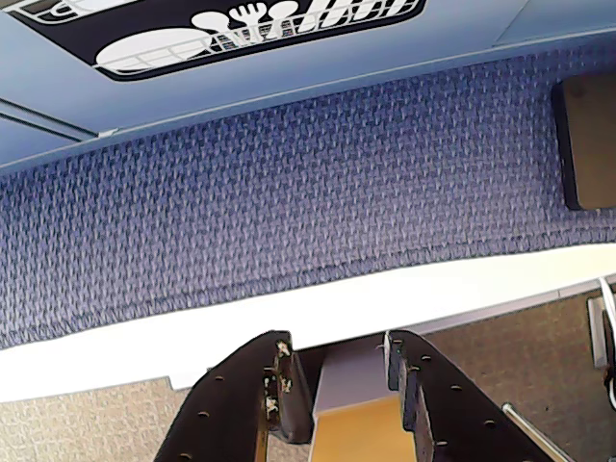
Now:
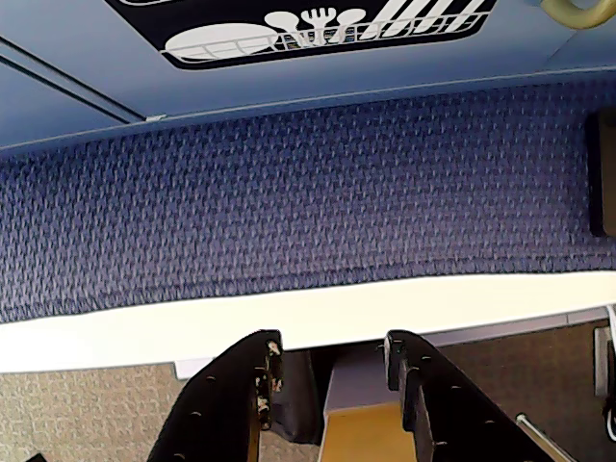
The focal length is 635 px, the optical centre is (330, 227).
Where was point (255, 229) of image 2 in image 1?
[221, 236]
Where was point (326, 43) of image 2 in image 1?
[264, 40]
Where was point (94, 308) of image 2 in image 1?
[66, 332]
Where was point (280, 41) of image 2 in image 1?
[215, 43]
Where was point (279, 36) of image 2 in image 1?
[212, 37]
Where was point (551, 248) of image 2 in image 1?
[527, 227]
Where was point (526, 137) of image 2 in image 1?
[490, 115]
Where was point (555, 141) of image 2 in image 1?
[521, 116]
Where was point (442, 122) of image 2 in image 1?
[402, 109]
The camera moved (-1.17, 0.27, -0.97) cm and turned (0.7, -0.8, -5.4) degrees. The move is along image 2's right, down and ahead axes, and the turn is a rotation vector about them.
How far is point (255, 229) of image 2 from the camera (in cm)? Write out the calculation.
Match in image 1: (221, 236)
Lens distortion: small
Corrected for the turn = (221, 236) rotated by (-0.7, 0.8, 5.4) degrees = (229, 234)
Disparity in x = 229 - 255 = -26 px
Pixels from centre = 229 - 330 = -101 px
Depth = (focal length * move right - pixels from centre * move ahead) / disparity = (635 * (-1.17) - (-101) * (-0.97)) / (-26) = (-742.95 - 97.97) / (-26) = -840.92 / (-26) = 32.3 cm
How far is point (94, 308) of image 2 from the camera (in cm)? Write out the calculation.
Match in image 1: (66, 332)
Lens distortion: too large to triangulate
Estimated depth ≈ 33.6 cm
